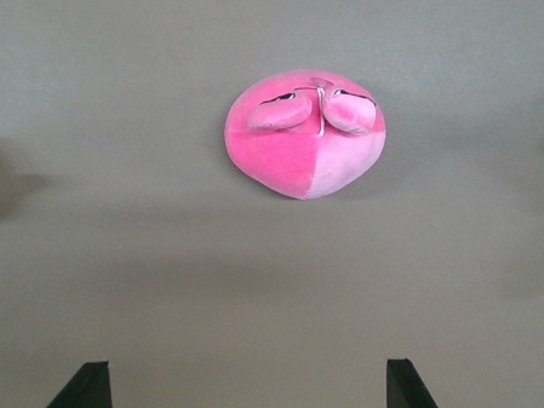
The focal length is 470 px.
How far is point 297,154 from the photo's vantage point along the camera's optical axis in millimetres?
489

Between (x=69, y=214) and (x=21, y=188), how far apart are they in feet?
0.259

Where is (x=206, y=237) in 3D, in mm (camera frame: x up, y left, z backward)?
(-48, 92, -663)

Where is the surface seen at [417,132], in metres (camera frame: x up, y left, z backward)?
(0.095, -0.193, -0.616)

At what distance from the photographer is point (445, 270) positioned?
0.644 metres

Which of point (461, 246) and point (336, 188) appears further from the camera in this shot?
point (461, 246)

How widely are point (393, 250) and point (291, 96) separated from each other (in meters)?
0.295

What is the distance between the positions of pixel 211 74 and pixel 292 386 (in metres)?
0.460

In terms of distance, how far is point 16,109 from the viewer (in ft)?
2.145

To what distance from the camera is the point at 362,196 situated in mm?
636

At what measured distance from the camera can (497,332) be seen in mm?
652

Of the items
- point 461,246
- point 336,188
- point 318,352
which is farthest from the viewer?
point 318,352

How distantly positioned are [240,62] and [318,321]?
37.5cm

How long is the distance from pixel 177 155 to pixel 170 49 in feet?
0.467

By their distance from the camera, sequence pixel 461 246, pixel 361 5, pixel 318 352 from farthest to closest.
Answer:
pixel 318 352
pixel 461 246
pixel 361 5

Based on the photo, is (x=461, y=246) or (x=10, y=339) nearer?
(x=461, y=246)

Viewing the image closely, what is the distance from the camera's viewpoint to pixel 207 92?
62.9 cm

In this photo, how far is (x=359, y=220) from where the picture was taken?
642 millimetres

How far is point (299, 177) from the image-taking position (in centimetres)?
51.4

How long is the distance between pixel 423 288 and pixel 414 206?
0.118 meters

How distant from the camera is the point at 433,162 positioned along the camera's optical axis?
2.036 ft

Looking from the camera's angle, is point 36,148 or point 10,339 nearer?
point 36,148

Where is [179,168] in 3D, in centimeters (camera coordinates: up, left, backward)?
(4.9, 12.7, -65.0)
